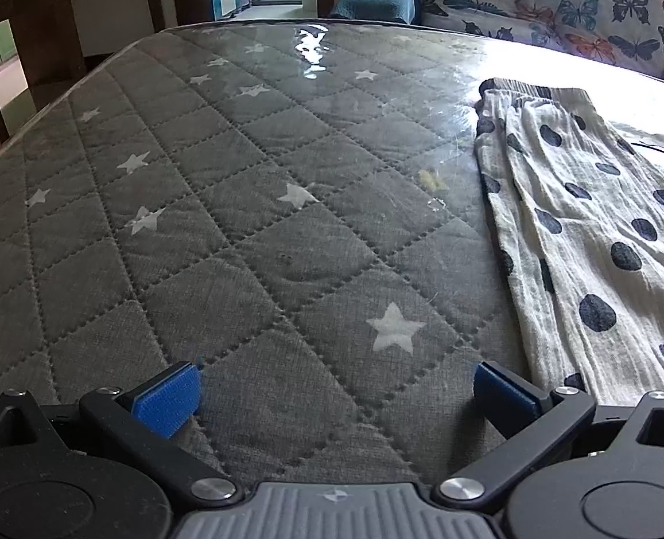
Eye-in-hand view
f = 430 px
Q1. what is distance of the spot at pixel 175,332 to the camera
In centimeters, please. Tell me briefly.
A1. Measured from the camera, the spot at pixel 175,332 is 17.8 cm away.

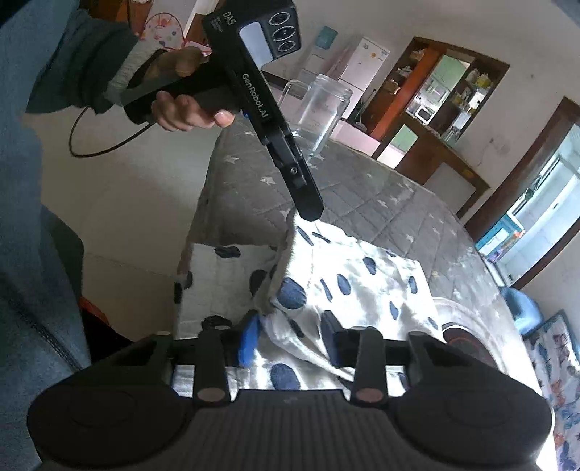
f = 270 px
Q2. what is distance of the spot at pixel 194,183 to the camera
In centimeters, please. Tell me briefly.
A2. Measured from the camera, the spot at pixel 194,183 is 140.4 cm away.

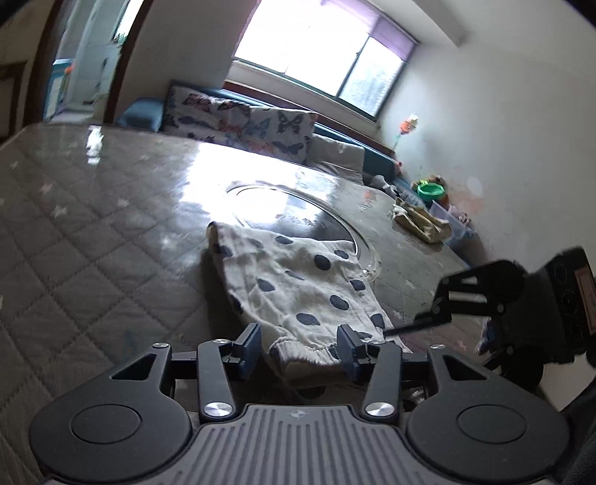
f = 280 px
Q3. what is distance of the spot at pixel 405,182 to the camera
In centimeters, please. Tell me briefly.
A3. Measured from the camera, the spot at pixel 405,182 is 272.7 cm away.

